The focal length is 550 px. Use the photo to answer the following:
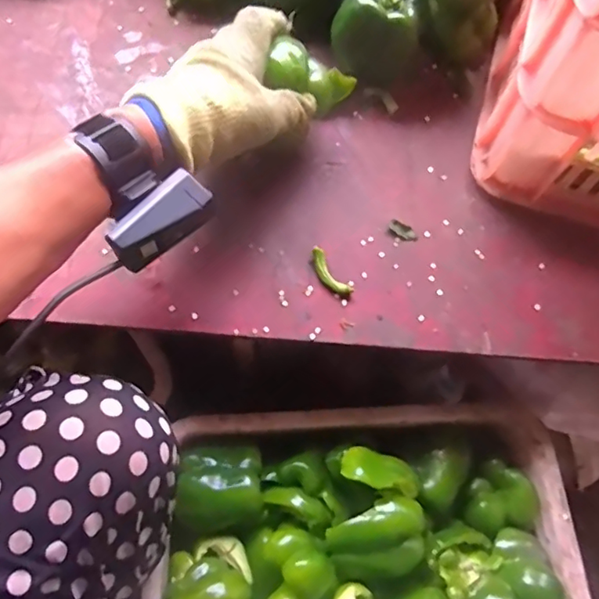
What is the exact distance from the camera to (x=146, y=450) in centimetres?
32.9

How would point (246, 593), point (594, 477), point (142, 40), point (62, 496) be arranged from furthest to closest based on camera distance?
point (594, 477)
point (142, 40)
point (246, 593)
point (62, 496)

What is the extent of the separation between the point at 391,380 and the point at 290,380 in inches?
5.13

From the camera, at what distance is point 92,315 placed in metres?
0.421

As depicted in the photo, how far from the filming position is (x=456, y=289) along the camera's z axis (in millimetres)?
459

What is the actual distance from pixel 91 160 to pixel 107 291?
128mm

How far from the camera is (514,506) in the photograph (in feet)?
1.599

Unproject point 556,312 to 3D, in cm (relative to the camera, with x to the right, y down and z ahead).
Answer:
(21.3, 1.1, 46.0)

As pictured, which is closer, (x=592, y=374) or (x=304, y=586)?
(x=304, y=586)

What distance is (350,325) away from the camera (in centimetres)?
43.8

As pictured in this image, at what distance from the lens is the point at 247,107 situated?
1.266ft

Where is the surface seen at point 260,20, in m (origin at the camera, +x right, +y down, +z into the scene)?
(-0.030, -0.213, 0.425)

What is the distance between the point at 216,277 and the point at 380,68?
25.0cm

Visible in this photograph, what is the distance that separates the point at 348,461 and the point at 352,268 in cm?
16.2

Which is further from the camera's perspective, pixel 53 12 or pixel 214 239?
pixel 53 12

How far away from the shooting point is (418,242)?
473 mm

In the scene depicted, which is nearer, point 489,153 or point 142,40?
point 489,153

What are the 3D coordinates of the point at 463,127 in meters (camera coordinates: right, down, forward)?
(0.153, -0.160, 0.520)

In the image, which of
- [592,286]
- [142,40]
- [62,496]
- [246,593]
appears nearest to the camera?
[62,496]

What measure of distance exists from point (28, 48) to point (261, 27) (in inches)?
9.80

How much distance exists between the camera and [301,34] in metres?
0.548

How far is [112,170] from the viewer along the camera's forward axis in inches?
13.34

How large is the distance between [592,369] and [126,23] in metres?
0.557
